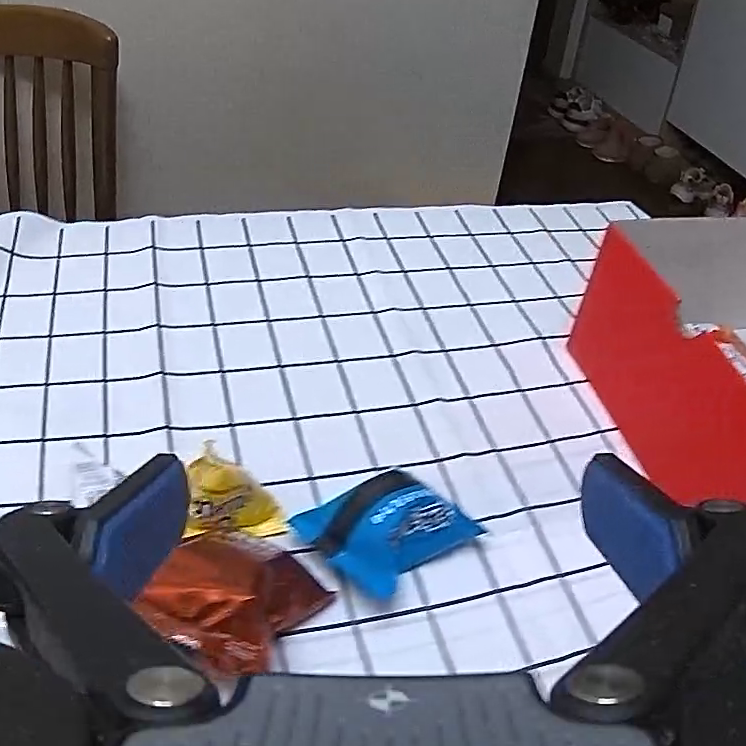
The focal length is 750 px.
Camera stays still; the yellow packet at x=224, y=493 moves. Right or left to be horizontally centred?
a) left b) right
b
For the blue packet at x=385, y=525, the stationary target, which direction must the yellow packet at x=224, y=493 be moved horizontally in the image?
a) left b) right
b
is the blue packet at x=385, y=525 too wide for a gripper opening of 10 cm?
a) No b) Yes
a
